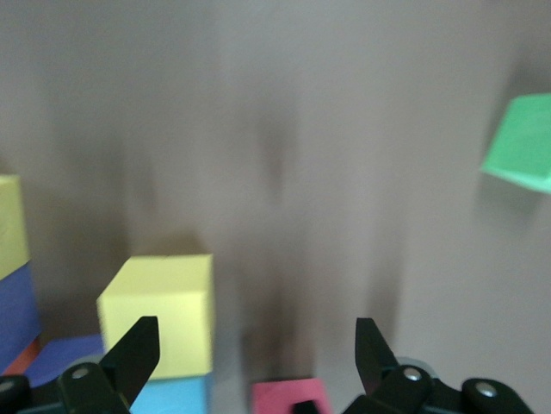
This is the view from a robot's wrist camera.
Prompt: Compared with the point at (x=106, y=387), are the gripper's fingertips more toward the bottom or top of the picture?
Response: top

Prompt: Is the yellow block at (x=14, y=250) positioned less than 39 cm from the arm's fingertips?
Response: yes

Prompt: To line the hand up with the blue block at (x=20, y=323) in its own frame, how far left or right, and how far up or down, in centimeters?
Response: left: 17.0 cm, down: 2.2 cm

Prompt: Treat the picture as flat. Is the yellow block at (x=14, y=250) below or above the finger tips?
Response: above

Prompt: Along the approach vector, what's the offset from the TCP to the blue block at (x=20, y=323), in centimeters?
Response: 6.5 cm

